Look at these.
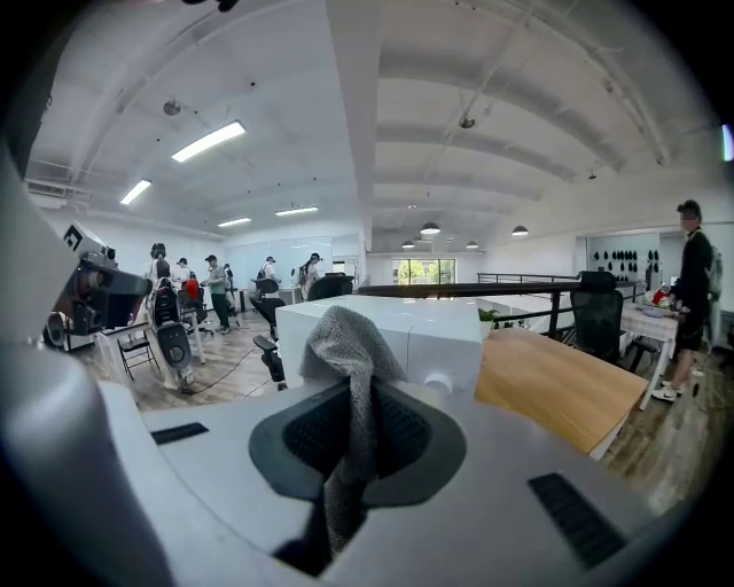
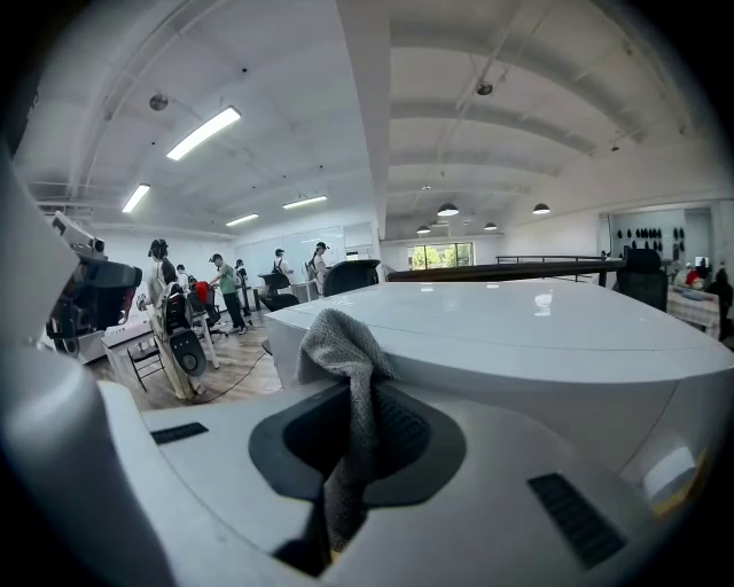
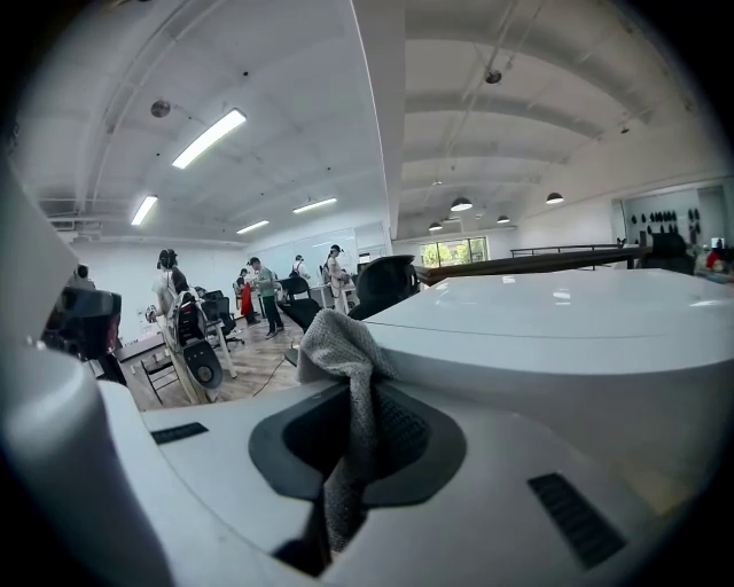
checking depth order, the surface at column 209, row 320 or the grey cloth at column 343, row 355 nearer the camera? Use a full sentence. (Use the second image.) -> Comparing how far the surface at column 209, row 320 and the grey cloth at column 343, row 355 are from the camera, the nearer is the grey cloth at column 343, row 355.
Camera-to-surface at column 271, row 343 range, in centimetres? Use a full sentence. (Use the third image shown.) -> The camera is separated from the surface at column 271, row 343 by 295.2 centimeters.
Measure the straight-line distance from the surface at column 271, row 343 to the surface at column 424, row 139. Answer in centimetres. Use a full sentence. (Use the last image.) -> The actual distance between the surface at column 271, row 343 and the surface at column 424, row 139 is close to 515.1 centimeters.
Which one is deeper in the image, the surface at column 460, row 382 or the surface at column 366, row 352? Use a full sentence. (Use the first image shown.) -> As for the surface at column 366, row 352 and the surface at column 460, row 382, the farther away is the surface at column 460, row 382.
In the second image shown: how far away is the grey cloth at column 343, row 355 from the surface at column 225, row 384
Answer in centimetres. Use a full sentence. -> The distance separating the surface at column 225, row 384 and the grey cloth at column 343, row 355 is roughly 226.5 centimeters.
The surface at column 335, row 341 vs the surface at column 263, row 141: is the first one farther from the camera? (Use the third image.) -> no
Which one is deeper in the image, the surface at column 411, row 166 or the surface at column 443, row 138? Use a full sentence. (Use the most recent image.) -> Measured from the camera, the farther of the surface at column 443, row 138 and the surface at column 411, row 166 is the surface at column 411, row 166.
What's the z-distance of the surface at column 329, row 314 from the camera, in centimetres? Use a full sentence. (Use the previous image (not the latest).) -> Judging by eye, the surface at column 329, row 314 is 10.6 centimeters from the camera.
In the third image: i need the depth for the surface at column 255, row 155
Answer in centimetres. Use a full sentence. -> The camera's distance to the surface at column 255, row 155 comes out to 269.2 centimeters.
